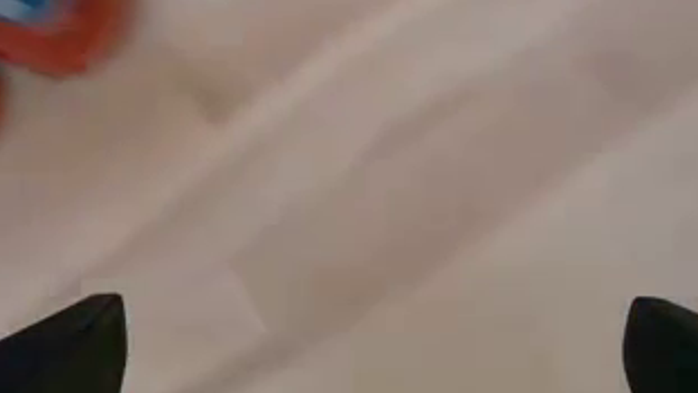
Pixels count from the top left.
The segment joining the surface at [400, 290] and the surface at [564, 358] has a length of 65 millimetres.
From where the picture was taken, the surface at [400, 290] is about 283 millimetres away.
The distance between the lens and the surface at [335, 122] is 290 millimetres.
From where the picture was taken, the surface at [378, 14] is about 292 millimetres away.
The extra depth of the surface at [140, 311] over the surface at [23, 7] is 57 millimetres.
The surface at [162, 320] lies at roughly 289 millimetres from the camera.
